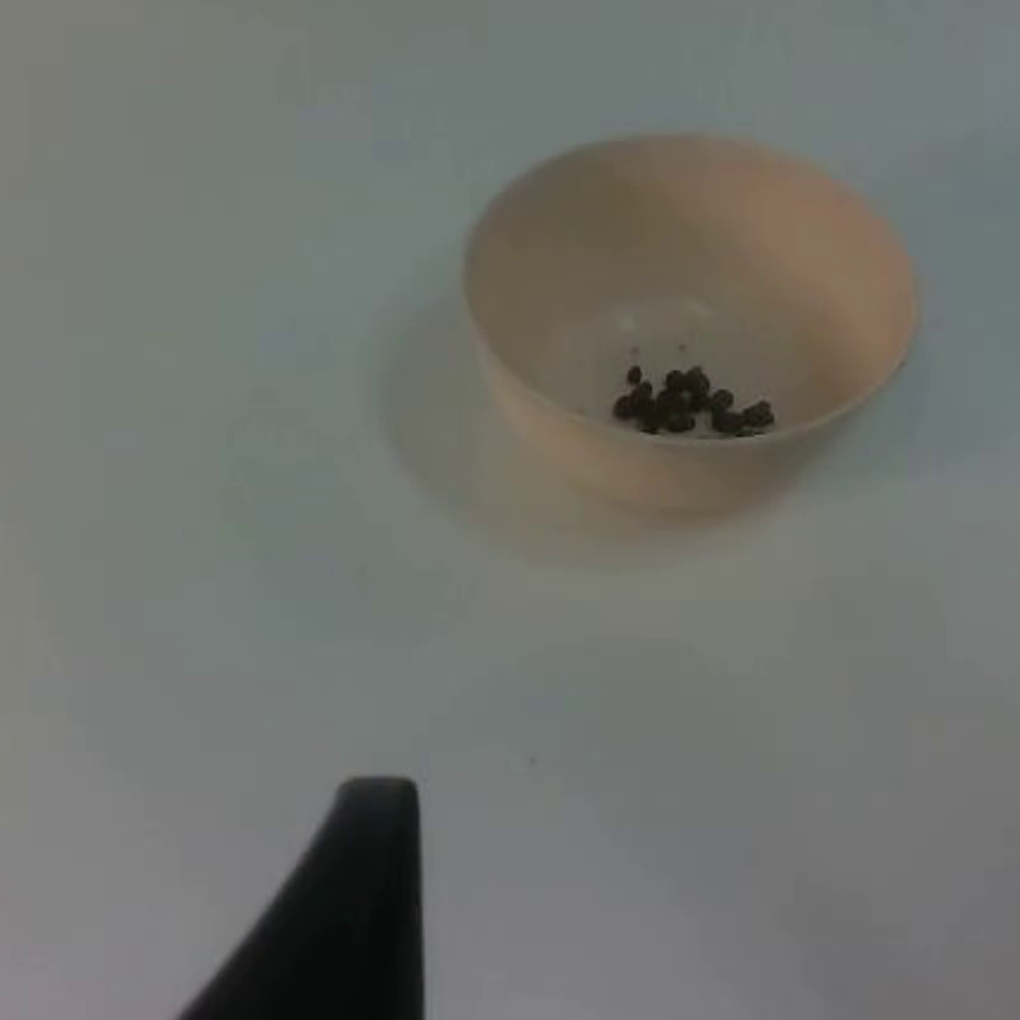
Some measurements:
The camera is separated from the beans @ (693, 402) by 522 mm.
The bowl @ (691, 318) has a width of 140 mm.
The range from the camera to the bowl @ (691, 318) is 544 mm.
